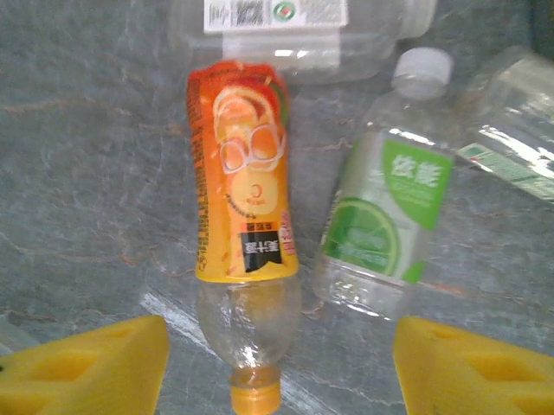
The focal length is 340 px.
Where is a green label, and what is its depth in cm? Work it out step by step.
Position in the image: (416, 172)
Endpoints: (402, 210), (420, 149)
Apparent span = √((420 − 402)² + (210 − 149)²) = 64 px
Physical span ≈ 3.5 cm
Distance = focal length × physical span / apparent span = 340 × 3.5 / 64 = 18.6 cm
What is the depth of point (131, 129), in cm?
25.3
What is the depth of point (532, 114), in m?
0.195
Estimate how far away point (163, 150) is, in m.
0.250
